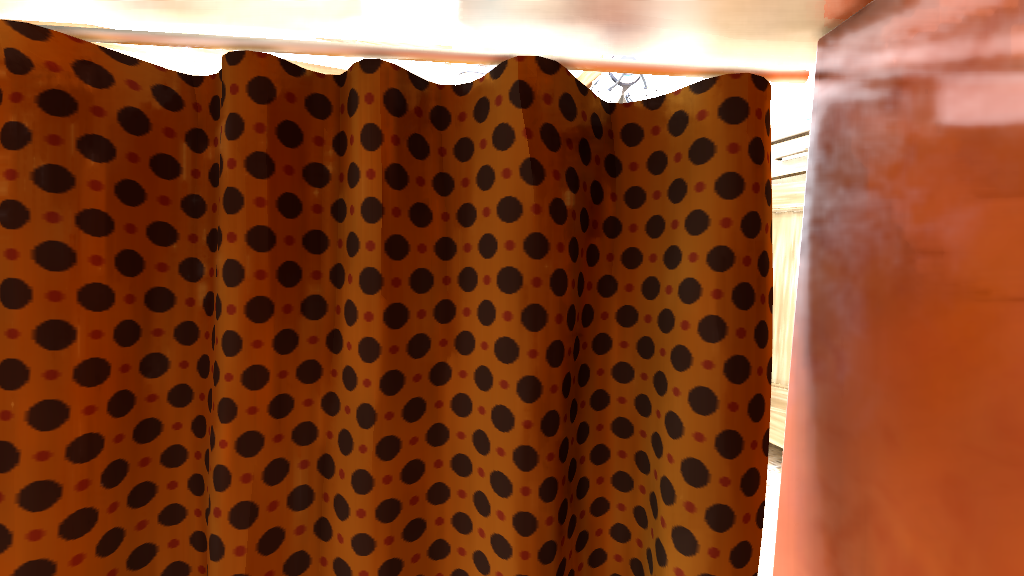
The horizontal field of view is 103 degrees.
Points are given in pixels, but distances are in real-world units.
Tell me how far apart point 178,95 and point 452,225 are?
155mm

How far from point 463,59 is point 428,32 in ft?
0.102

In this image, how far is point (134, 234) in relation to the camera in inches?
7.94

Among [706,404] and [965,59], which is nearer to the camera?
[965,59]

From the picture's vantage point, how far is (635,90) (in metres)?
1.076

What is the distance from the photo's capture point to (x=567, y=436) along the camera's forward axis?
0.708 ft

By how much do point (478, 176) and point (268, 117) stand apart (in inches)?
3.89

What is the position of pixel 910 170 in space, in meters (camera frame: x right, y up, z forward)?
(0.140, 0.041, 0.144)

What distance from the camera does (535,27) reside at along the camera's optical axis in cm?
19.5

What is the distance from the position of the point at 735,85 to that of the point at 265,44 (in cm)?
21.4

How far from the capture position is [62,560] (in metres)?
0.183

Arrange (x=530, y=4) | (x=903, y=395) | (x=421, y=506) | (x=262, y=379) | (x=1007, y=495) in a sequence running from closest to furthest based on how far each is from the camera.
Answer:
(x=1007, y=495) → (x=903, y=395) → (x=530, y=4) → (x=262, y=379) → (x=421, y=506)

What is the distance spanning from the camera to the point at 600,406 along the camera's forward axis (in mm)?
242

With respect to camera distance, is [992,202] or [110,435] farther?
[110,435]

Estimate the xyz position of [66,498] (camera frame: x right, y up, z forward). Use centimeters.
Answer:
(-19.8, -9.4, 18.2)

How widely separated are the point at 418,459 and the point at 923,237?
0.753 ft

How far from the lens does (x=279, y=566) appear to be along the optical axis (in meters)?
0.209

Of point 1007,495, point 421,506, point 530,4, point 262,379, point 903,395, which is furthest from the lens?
point 421,506

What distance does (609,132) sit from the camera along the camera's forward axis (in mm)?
226

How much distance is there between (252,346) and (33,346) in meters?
0.083

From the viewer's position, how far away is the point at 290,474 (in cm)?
21.4

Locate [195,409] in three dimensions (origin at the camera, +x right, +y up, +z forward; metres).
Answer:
(-0.170, -0.065, 0.220)

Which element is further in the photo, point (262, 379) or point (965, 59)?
point (262, 379)
